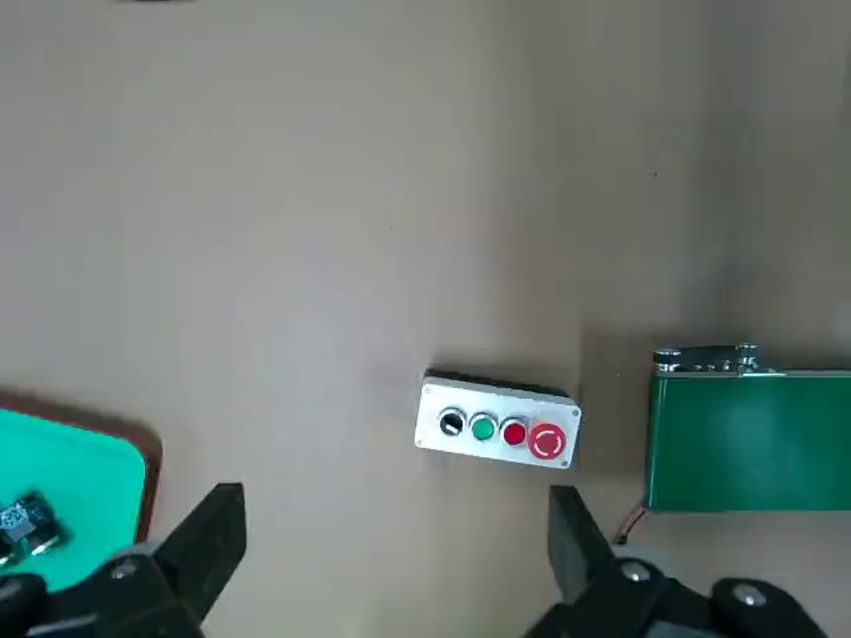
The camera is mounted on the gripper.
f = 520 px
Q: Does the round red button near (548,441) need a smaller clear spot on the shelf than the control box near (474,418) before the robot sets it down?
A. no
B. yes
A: B.
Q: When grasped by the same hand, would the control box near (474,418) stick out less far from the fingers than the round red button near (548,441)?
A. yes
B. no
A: B.
